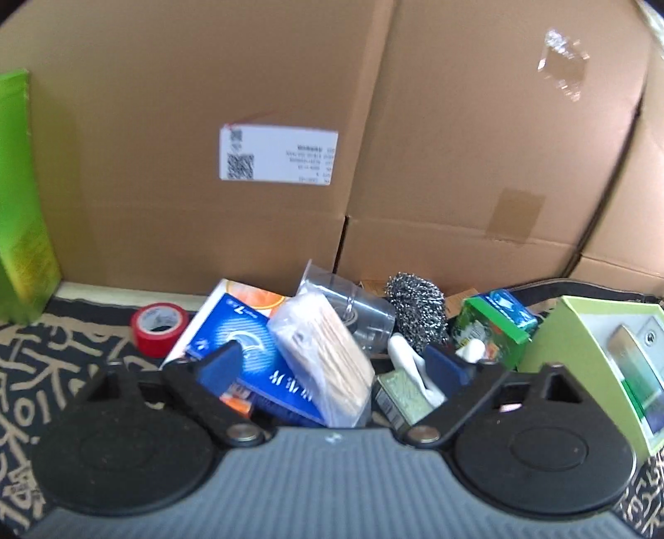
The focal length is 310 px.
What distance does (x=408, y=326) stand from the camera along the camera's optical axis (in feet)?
0.79

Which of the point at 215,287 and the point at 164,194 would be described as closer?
the point at 164,194

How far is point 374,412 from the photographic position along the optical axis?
204mm

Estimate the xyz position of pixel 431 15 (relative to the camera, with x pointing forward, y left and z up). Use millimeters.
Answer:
(151, -68, 176)

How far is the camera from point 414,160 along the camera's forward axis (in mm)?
222

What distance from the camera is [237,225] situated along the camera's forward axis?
0.764 ft

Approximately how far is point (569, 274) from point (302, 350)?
1.297 ft

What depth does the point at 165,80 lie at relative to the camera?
0.16m

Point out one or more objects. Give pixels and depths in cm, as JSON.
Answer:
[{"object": "white label", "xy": [278, 153], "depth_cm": 20.4}]

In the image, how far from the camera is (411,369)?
0.21 meters

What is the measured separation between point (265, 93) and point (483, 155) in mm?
179

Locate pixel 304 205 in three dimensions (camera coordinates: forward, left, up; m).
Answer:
(0.232, 0.022, 0.049)

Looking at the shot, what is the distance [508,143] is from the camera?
8.67 inches

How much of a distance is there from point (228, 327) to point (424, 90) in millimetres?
210

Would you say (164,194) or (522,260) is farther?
(522,260)

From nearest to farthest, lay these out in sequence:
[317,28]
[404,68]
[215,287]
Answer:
[317,28] < [404,68] < [215,287]

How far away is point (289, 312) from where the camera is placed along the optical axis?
17.8 centimetres

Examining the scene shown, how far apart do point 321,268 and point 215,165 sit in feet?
0.38
